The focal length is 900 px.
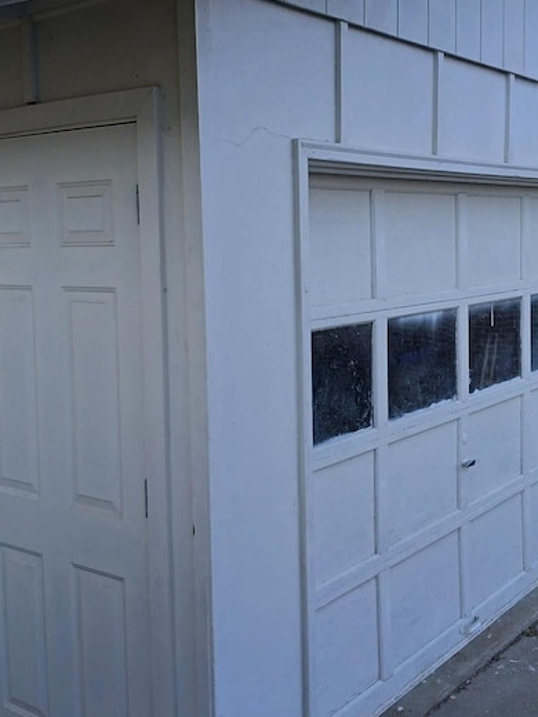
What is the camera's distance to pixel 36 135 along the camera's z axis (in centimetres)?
305

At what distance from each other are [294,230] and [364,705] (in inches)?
80.5

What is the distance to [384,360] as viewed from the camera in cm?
381

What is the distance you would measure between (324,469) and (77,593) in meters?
1.01

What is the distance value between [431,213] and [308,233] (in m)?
1.17

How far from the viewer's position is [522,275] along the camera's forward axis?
495 cm

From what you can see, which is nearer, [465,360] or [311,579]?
[311,579]

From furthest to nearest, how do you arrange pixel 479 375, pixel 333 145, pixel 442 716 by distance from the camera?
1. pixel 479 375
2. pixel 442 716
3. pixel 333 145

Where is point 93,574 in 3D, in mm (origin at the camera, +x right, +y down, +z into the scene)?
(-596, 730, 3123)

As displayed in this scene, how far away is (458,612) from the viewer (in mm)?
4446

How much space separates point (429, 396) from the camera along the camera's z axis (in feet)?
13.7

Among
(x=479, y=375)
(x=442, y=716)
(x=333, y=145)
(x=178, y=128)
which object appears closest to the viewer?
(x=178, y=128)

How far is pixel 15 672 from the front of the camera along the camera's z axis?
3.42 meters

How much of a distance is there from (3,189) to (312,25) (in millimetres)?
1233

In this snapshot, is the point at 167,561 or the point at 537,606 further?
the point at 537,606

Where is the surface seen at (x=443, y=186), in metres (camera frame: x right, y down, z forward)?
(0.81, -0.80, 4.13)

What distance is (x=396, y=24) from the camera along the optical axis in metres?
3.44

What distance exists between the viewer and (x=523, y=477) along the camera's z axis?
5.03 meters

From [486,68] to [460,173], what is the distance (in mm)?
566

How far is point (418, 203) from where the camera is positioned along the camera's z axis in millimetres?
3987

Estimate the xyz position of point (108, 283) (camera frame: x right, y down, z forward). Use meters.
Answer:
(-0.52, -0.25, 2.92)

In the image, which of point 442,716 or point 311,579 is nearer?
point 311,579

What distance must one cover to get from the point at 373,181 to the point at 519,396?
1880mm
